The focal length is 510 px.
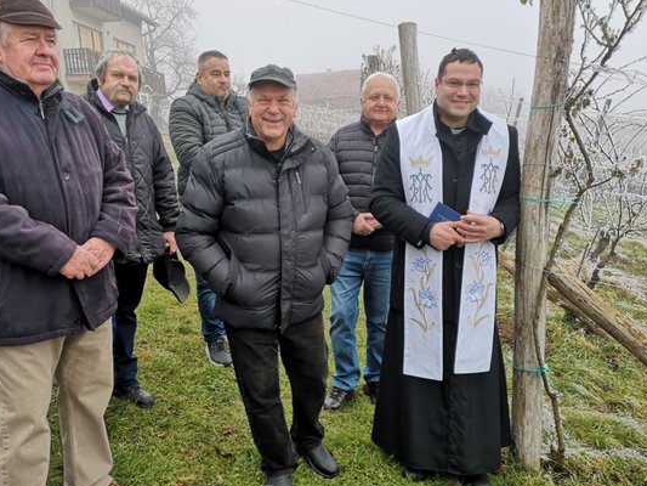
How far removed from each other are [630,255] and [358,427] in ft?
21.8

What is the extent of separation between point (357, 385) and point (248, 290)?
1.68 metres

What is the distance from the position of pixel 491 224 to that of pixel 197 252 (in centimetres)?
140

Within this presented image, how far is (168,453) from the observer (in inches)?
113

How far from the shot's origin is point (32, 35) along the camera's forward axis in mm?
1870

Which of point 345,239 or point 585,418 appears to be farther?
point 585,418

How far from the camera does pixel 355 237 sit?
3281 mm

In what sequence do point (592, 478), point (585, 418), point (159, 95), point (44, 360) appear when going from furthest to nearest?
point (159, 95) > point (585, 418) > point (592, 478) > point (44, 360)

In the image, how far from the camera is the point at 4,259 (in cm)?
181

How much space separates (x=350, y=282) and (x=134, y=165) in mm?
1507

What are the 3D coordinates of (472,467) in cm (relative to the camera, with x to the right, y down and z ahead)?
(77, 115, 268)

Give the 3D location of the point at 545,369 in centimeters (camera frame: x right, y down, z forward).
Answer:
(117, 67, 275)

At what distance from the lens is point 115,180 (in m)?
2.29

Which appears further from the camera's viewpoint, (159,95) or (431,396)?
(159,95)

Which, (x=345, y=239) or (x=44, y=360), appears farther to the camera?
(x=345, y=239)

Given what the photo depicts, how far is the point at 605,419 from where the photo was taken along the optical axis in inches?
138

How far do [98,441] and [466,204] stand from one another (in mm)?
2093

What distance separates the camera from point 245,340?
2405 millimetres

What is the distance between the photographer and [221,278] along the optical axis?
89.4 inches

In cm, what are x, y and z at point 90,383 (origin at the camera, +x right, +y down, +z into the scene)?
(-104, 62, 224)

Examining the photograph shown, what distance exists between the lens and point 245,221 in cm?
229

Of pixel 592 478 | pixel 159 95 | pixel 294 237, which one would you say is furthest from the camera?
pixel 159 95

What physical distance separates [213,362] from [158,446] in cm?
104
